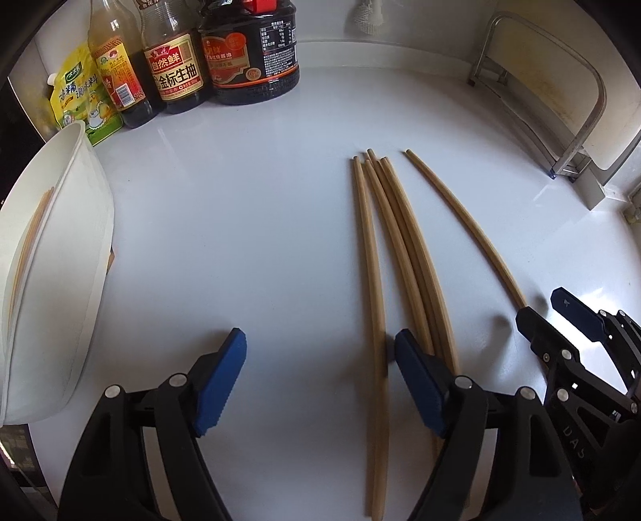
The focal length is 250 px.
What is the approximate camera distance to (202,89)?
0.663ft

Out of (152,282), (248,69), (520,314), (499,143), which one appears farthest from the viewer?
(499,143)

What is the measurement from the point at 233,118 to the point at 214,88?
0.06 meters

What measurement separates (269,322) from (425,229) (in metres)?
0.11

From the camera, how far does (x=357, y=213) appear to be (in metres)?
0.15

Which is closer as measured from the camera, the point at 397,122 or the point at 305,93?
the point at 397,122

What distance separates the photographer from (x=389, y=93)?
0.22 metres

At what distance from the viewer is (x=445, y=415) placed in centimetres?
6.2

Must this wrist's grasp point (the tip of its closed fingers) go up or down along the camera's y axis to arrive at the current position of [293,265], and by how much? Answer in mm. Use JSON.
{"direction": "up", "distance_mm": 36}

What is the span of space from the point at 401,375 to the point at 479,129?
0.27 meters

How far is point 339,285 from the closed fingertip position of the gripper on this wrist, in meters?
0.03

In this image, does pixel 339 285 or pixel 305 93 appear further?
pixel 305 93

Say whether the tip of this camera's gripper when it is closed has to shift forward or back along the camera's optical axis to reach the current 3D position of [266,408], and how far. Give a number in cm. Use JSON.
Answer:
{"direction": "back", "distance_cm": 2.3}

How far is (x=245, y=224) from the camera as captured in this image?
149mm

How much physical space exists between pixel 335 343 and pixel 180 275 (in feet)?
0.33

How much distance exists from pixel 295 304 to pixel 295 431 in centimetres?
6.8

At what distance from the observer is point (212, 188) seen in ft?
0.53

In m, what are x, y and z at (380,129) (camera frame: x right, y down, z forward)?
(0.054, -0.124, 0.189)

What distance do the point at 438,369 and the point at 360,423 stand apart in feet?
0.17

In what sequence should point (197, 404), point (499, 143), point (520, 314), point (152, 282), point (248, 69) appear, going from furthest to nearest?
point (499, 143) → point (248, 69) → point (152, 282) → point (520, 314) → point (197, 404)

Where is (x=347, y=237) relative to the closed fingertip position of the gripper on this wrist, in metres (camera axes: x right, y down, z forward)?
(0.016, -0.053, 0.014)

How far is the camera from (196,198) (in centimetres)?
15.9

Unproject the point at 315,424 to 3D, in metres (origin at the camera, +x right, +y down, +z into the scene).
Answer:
(-0.002, 0.078, 0.105)

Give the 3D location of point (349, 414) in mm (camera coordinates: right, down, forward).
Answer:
(15, 73, 107)

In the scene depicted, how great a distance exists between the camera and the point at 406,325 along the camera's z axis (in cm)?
12.4

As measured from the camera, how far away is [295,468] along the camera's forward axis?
0.09m

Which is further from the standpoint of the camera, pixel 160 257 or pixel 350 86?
pixel 350 86
